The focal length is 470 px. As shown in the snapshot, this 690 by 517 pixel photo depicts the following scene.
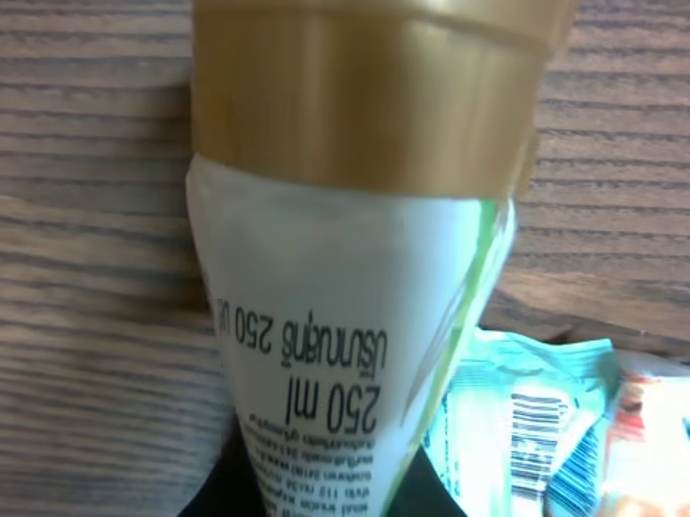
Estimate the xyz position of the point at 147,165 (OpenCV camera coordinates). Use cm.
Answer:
(-4.9, -2.3, 11.4)

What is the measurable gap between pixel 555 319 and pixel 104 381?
0.413 ft

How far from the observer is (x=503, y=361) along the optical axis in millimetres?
123

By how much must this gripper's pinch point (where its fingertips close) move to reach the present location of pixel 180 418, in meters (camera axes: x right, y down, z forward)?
(-0.038, 0.010, 0.029)

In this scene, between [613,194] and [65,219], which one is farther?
[613,194]

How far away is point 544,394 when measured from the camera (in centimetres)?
11.8

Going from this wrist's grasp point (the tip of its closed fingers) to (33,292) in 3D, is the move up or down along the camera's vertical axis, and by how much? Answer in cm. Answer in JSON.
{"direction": "up", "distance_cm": 2.5}

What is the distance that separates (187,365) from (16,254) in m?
0.05

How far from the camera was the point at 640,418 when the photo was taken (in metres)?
0.11

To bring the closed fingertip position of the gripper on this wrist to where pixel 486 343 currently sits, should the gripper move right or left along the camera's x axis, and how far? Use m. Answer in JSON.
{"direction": "right", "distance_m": 0.045}

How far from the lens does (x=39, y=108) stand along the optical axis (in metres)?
0.11

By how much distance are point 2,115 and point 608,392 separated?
0.529 ft

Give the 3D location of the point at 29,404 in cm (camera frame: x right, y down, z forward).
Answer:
(-8.3, 3.9, 11.7)

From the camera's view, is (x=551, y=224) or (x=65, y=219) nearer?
(x=65, y=219)

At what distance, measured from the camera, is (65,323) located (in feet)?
0.38

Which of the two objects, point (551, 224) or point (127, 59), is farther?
point (551, 224)

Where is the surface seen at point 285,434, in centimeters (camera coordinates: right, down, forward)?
(-0.8, 2.5, 6.5)

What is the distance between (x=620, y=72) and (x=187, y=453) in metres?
0.16

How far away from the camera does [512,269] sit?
132 millimetres

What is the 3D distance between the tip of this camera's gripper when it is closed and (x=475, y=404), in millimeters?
44

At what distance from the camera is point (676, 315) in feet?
0.47

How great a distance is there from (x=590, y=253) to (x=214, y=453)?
0.12m

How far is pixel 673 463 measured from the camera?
4.36 inches

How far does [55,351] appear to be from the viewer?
4.58 inches

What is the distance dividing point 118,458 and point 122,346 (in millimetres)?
32
